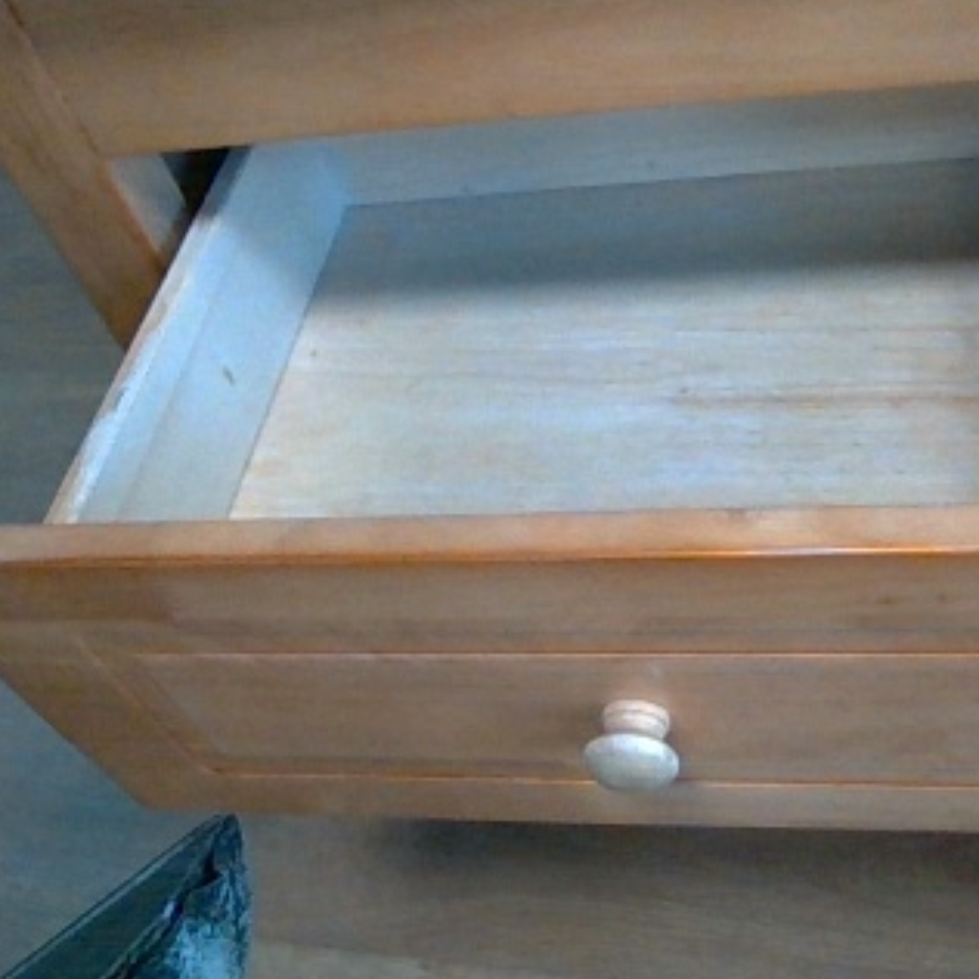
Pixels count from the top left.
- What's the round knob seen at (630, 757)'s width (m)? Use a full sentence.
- The span of the round knob seen at (630, 757) from edge to edge is 0.021 m.
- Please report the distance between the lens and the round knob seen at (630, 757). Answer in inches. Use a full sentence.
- Seen from the camera, the round knob seen at (630, 757) lies at a depth of 12.4 in.
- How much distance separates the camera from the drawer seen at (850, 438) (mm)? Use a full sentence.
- The z-distance from the camera to the drawer seen at (850, 438) is 422 mm.
